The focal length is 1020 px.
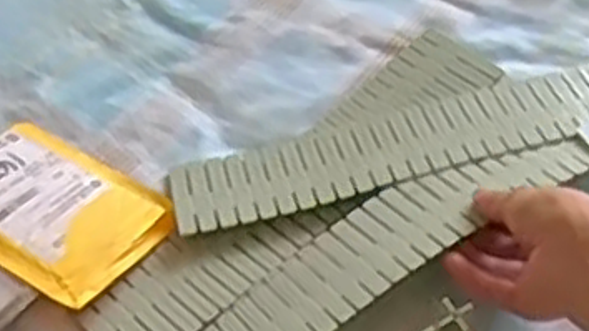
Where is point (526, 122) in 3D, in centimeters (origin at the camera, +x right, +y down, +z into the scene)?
(14.9, -2.8, 64.5)

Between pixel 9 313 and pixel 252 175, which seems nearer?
pixel 9 313

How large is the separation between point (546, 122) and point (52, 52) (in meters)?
0.34

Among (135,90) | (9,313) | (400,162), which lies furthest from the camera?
(135,90)

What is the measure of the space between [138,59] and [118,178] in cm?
10.7

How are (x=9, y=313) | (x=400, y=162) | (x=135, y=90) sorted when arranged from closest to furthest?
(x=9, y=313) → (x=400, y=162) → (x=135, y=90)

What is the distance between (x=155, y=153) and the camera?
0.67 metres

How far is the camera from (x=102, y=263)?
60.1cm

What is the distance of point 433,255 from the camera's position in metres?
0.57

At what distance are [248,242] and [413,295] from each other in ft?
0.37

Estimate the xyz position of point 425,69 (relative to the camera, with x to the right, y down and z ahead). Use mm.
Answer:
(90, -67, 698)

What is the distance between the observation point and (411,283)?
0.57 metres

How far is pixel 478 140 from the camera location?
25.09 inches

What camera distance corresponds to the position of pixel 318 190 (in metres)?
0.63

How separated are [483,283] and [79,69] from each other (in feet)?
1.06

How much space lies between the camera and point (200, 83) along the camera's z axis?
27.86 inches

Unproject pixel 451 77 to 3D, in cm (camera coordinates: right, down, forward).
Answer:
(10.7, -6.0, 68.9)

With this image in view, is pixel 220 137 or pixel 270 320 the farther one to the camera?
pixel 220 137

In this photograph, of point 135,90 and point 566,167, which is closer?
point 566,167

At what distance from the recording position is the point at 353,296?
56.4 cm

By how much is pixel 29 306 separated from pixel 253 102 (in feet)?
0.67

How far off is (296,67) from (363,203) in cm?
13.6

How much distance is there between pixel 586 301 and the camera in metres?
0.46
